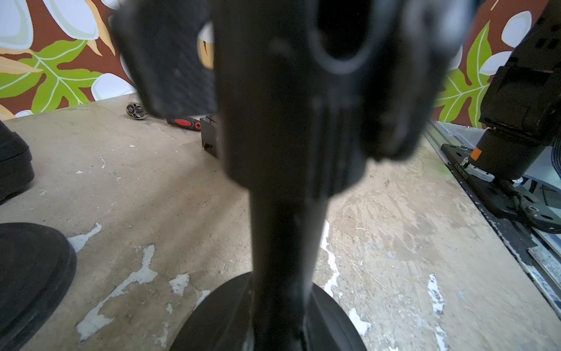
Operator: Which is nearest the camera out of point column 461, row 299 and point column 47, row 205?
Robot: point column 461, row 299
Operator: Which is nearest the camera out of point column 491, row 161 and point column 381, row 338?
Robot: point column 381, row 338
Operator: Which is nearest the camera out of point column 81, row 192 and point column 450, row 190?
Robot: point column 81, row 192
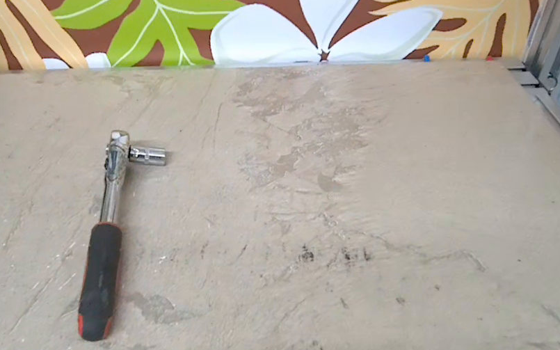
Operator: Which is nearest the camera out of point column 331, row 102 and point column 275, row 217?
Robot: point column 275, row 217
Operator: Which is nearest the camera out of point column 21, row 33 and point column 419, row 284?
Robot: point column 419, row 284
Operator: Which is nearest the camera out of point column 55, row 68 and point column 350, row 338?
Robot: point column 350, row 338
